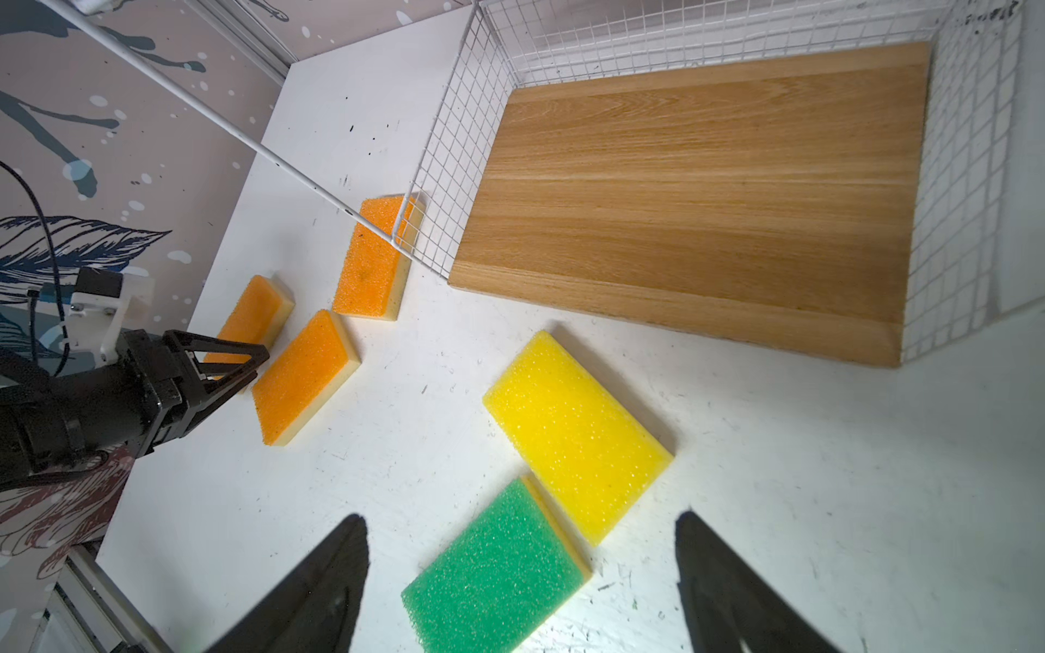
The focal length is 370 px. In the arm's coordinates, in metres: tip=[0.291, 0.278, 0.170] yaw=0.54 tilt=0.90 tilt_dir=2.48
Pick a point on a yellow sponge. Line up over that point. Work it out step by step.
Yellow sponge: pixel (596, 459)
Spot straight below the gripper: (616, 493)
Offset right in the image ≈ -0.009 m
Offset up in the image ≈ 0.018 m
Image right, in the arm's axes = (cos(yaw), sin(yaw)) = (cos(0.54), sin(0.54)) = (0.858, 0.514)
Image up, in the arm's axes = (-sin(yaw), cos(yaw)) = (-0.514, 0.858)
Move = offset right × image right + offset up × image up = -0.009 × (0.858, 0.514) + 0.018 × (-0.514, 0.858) = (-0.017, 0.011) m
New position = tip + move = (0.291, 0.278) + (-0.017, 0.011) = (0.274, 0.289) m
Length of the move = √((-0.017)² + 0.011²) = 0.02025 m
Lined up already (within 0.02 m)? 0.02025 ≥ 0.02, so no
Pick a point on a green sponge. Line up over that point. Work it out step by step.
Green sponge: pixel (509, 570)
Spot straight below the gripper: (616, 493)
Offset right in the image ≈ -0.069 m
Offset up in the image ≈ -0.043 m
Image right, in the arm's axes = (cos(yaw), sin(yaw)) = (cos(0.54), sin(0.54)) = (0.858, 0.514)
Image up, in the arm's axes = (-sin(yaw), cos(yaw)) = (-0.514, 0.858)
Move = offset right × image right + offset up × image up = -0.069 × (0.858, 0.514) + (-0.043) × (-0.514, 0.858) = (-0.037, -0.072) m
New position = tip + move = (0.291, 0.278) + (-0.037, -0.072) = (0.254, 0.206) m
Length of the move = √((-0.037)² + (-0.072)²) = 0.081 m
Lined up already (within 0.02 m)? 0.081 ≥ 0.02, so no
